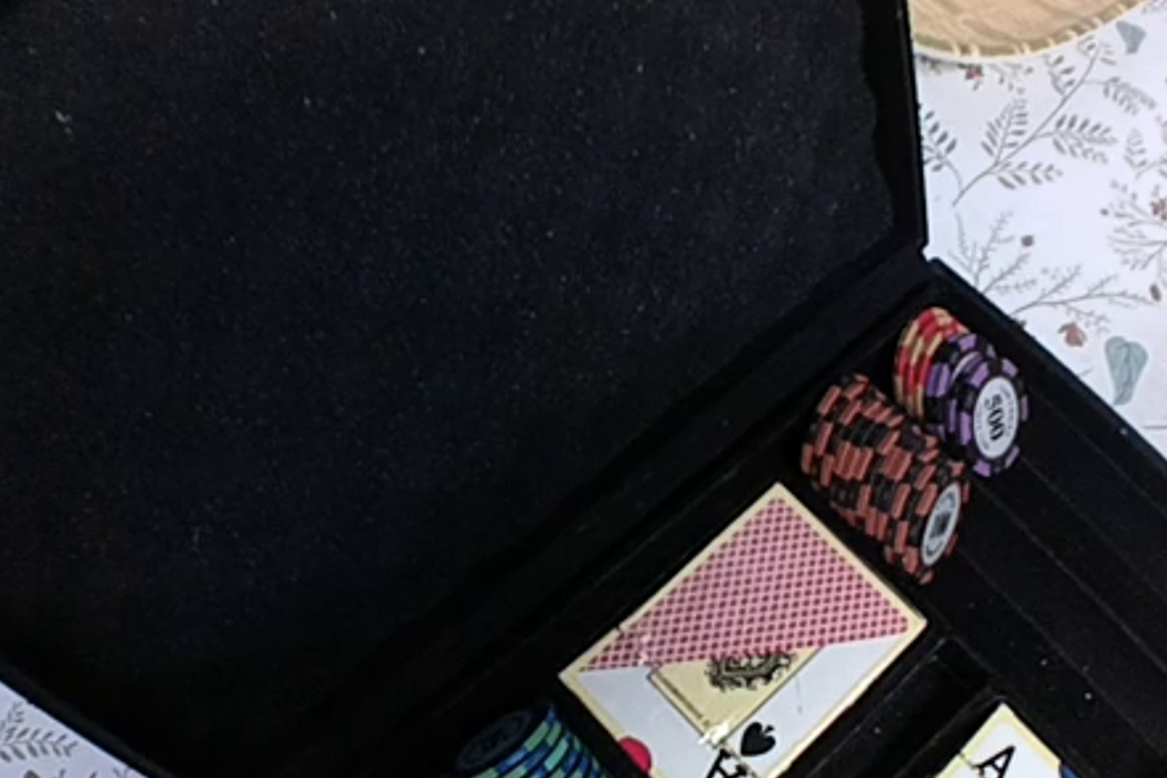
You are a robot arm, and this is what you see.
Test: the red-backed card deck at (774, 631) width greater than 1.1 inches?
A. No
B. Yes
B.
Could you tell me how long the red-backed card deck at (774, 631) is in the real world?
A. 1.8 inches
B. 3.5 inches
B.
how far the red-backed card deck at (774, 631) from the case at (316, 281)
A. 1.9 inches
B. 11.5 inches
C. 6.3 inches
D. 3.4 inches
C.
